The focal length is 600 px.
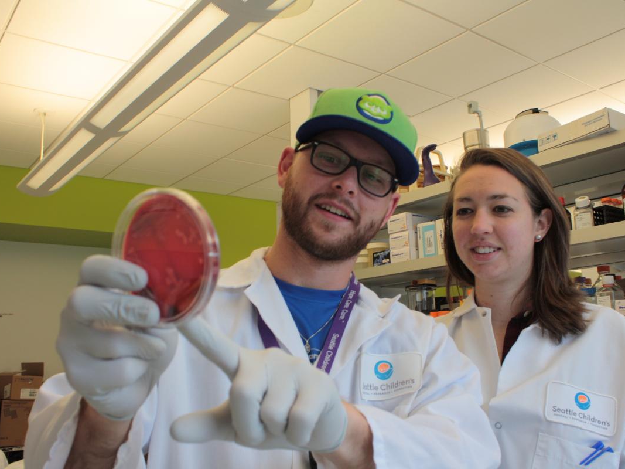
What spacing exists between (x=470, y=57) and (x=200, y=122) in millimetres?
2248

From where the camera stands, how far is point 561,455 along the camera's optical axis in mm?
1575

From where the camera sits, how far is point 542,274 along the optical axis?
73.3 inches

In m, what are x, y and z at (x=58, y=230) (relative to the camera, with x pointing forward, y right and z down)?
(6.32, -2.65, -0.04)

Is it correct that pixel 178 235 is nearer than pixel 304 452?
Yes

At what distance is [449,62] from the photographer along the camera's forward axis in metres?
4.11

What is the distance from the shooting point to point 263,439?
73cm

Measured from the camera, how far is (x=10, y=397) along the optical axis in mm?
5651

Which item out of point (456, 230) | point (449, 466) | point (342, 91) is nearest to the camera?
point (449, 466)

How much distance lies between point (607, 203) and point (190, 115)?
11.1 ft

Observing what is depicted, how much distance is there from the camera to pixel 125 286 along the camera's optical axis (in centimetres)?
68

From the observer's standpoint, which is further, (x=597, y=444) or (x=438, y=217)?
(x=438, y=217)

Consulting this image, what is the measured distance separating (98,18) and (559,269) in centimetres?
292

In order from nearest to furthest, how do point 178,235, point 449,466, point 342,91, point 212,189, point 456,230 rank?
point 178,235 → point 449,466 → point 342,91 → point 456,230 → point 212,189

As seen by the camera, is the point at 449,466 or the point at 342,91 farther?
the point at 342,91

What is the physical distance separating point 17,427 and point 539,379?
5386mm

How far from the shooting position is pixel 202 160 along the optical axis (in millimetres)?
5984

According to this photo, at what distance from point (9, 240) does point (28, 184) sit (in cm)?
237

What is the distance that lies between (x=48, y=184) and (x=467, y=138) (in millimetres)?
3101

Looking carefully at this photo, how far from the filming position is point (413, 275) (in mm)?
3333

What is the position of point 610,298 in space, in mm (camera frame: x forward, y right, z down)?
(2503, 1256, 268)

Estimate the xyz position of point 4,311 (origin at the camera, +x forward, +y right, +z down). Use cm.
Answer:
(649, -329, 82)

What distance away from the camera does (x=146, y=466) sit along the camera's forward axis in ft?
3.83
